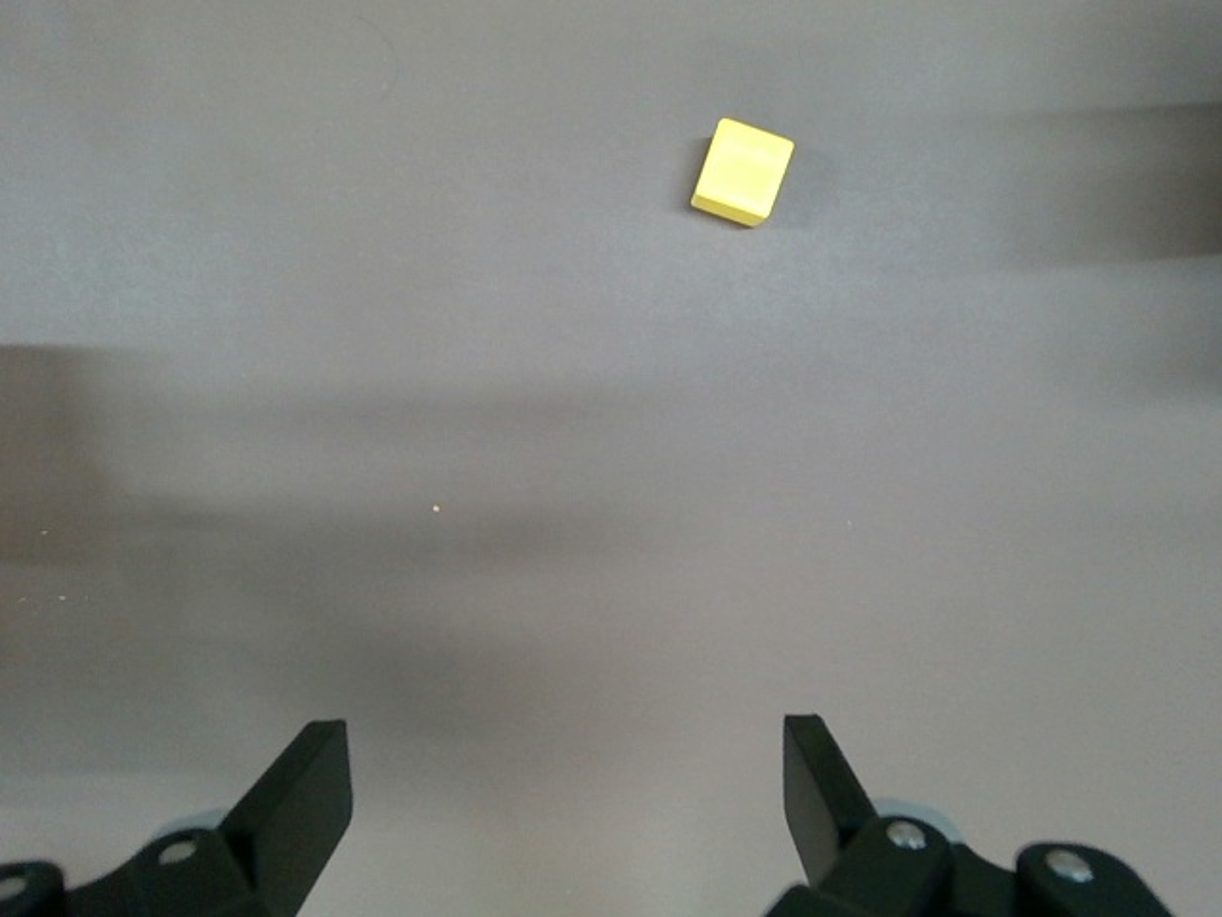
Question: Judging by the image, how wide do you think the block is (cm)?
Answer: 5.0 centimeters

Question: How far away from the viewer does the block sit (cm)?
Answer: 45.5 centimeters

